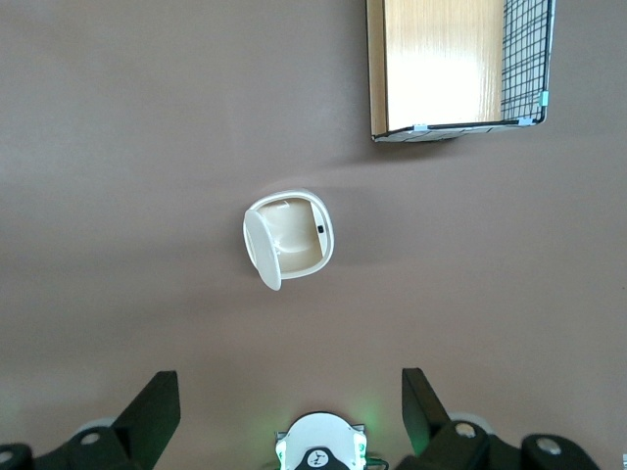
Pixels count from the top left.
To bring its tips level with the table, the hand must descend 55.5 cm.
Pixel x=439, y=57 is 13.1 cm above the table.
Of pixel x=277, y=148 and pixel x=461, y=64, pixel x=461, y=64 is higher.
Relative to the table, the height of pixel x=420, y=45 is 13.1 cm.
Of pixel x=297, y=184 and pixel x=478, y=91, pixel x=478, y=91 is higher.
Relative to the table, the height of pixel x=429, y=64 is 13.2 cm.
